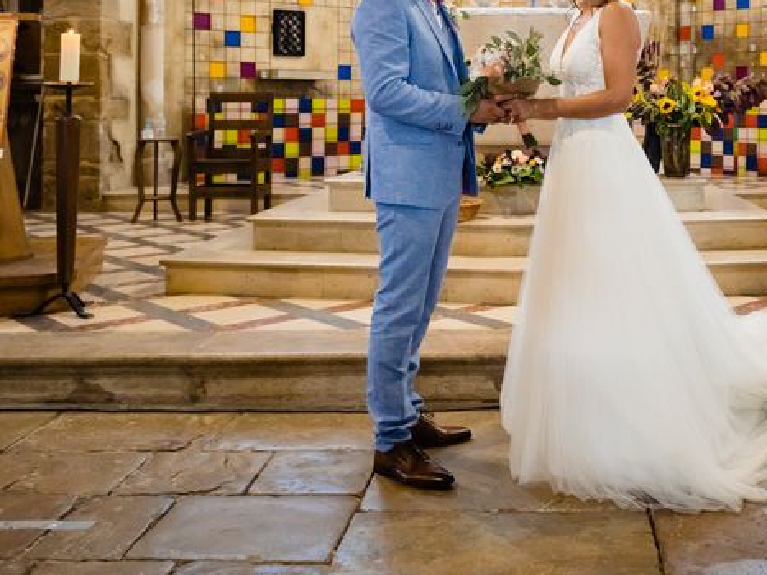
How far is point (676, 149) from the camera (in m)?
6.227
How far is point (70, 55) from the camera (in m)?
4.256
